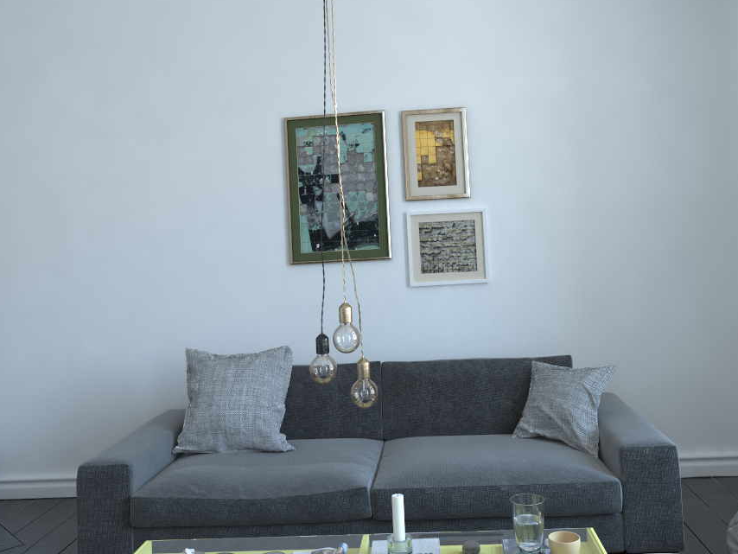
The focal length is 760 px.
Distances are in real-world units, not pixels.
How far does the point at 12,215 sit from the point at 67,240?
1.15 ft

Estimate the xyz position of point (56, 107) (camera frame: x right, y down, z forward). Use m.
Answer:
(-1.77, -0.96, 4.29)

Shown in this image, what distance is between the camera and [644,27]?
4.00 metres

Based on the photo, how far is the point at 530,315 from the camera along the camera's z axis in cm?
412

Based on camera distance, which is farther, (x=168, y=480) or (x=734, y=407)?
(x=734, y=407)

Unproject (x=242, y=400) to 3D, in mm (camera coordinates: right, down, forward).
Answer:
(-578, 560, 3568)

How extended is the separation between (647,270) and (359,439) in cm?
176

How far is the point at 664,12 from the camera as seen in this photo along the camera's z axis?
3.98m

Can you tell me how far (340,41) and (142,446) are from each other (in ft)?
7.58

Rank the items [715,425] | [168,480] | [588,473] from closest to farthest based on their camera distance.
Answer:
[588,473] → [168,480] → [715,425]

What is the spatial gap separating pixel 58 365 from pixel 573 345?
9.31ft

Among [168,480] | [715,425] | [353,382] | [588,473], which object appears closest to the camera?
[588,473]

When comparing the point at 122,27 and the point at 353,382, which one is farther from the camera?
the point at 122,27

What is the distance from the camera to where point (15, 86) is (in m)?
4.30

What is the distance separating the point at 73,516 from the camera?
4.04m

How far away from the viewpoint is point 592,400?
3385mm

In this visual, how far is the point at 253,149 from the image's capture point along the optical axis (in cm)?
420

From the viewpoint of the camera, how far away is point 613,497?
9.67 feet

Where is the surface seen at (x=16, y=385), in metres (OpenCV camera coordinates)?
(-1.96, 0.60, 4.37)

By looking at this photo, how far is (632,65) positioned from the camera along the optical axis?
4.01 meters

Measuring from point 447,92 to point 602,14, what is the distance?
37.3 inches

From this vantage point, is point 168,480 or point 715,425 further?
point 715,425

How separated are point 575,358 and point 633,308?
1.35ft
